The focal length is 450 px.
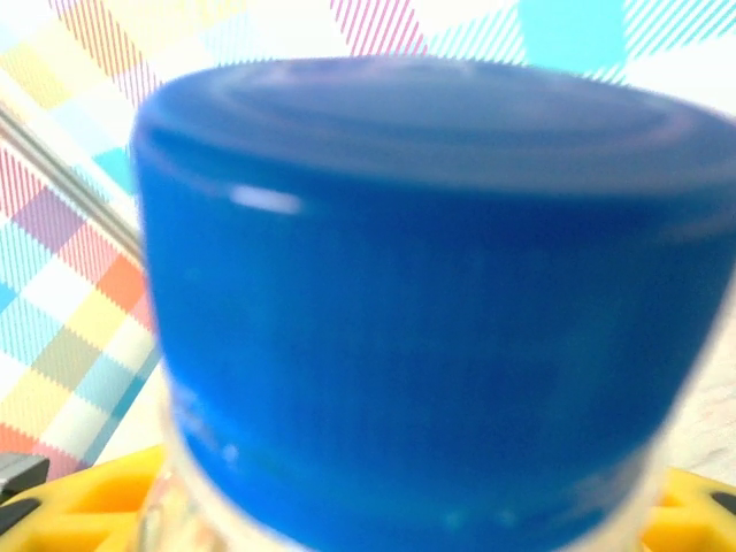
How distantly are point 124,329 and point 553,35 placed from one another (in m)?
0.870

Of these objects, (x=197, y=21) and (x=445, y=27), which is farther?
(x=197, y=21)

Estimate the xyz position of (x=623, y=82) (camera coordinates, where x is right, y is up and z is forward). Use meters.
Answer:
(0.254, 0.190, 0.435)

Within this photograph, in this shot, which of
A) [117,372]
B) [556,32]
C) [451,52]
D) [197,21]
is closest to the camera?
[556,32]

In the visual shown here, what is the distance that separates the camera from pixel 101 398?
842 mm

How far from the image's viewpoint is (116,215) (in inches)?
33.99

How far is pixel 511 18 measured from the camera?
0.421m

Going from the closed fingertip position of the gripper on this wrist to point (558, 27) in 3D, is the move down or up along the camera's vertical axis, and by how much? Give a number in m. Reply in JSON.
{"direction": "up", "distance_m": 0.268}

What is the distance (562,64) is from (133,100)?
55.7 cm

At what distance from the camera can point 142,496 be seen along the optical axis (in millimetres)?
66

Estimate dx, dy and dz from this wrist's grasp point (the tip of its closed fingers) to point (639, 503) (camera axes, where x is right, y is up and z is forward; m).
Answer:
(0.036, 0.005, -0.033)

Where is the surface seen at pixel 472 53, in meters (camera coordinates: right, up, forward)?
(0.111, 0.228, 0.456)

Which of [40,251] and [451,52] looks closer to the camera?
[451,52]

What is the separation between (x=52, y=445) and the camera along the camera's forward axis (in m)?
0.762

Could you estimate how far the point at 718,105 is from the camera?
429 mm

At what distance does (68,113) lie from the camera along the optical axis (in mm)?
692

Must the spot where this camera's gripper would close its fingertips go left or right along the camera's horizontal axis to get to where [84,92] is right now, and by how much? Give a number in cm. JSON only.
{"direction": "left", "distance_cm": 40.5}

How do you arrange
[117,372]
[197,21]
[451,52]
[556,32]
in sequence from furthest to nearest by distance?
[117,372] > [197,21] > [451,52] > [556,32]

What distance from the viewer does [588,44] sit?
41.9 cm

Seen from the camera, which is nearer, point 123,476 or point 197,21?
point 123,476

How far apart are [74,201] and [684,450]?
38.06 inches

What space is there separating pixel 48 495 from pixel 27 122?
89.0 cm

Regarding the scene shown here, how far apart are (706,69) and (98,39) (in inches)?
26.86

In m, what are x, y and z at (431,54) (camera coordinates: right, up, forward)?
(0.072, 0.232, 0.467)

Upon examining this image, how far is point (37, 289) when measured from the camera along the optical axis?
2.489 ft

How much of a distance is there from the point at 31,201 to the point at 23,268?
115 millimetres

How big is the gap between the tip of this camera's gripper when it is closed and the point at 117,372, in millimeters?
926
